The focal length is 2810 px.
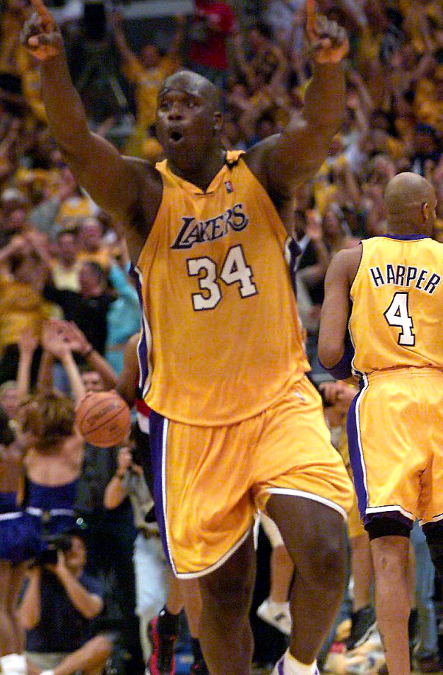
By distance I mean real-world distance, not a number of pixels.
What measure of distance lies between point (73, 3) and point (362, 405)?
93.6 feet

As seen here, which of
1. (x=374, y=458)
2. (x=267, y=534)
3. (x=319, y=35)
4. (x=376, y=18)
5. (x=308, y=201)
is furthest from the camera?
(x=376, y=18)

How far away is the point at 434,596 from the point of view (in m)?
18.7

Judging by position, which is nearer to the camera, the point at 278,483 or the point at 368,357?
the point at 278,483

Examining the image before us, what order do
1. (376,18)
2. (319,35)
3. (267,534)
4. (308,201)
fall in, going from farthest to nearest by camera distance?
(376,18) > (308,201) > (267,534) > (319,35)

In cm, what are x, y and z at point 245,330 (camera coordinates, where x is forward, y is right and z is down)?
(912, 8, -2)

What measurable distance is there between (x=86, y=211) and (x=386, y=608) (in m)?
19.9

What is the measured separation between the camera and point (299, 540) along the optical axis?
860 cm

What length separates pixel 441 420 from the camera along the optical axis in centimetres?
1097

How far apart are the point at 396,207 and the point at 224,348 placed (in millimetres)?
2505

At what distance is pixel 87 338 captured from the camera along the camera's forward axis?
77.7 feet

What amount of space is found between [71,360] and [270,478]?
11.4m

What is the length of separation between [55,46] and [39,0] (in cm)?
16

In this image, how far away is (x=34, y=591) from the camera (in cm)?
2037

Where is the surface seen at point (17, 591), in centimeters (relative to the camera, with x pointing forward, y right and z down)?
(1921, -139, 173)

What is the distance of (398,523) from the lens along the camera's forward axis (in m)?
10.8

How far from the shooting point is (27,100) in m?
36.9

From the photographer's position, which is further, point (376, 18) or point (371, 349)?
point (376, 18)

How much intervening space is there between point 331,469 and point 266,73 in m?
22.7

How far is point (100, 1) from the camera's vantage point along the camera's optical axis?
37450 millimetres

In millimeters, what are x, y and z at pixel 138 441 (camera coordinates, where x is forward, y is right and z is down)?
(14139, -415, 522)

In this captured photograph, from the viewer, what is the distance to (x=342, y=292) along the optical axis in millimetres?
11312

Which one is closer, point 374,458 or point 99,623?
point 374,458
